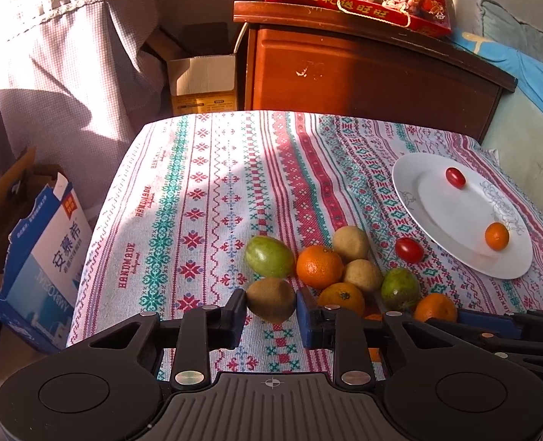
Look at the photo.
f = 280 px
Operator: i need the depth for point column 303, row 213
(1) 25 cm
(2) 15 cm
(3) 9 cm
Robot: 1
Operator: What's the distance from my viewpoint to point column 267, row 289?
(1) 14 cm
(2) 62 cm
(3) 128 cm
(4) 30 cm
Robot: 1
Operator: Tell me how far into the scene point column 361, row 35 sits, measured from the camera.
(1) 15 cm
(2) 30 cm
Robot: 2
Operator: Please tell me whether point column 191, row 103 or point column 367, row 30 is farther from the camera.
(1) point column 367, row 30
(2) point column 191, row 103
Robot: 2
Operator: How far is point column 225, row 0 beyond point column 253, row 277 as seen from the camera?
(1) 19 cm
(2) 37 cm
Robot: 2
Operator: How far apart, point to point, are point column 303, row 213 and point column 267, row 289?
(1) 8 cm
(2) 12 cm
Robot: 2
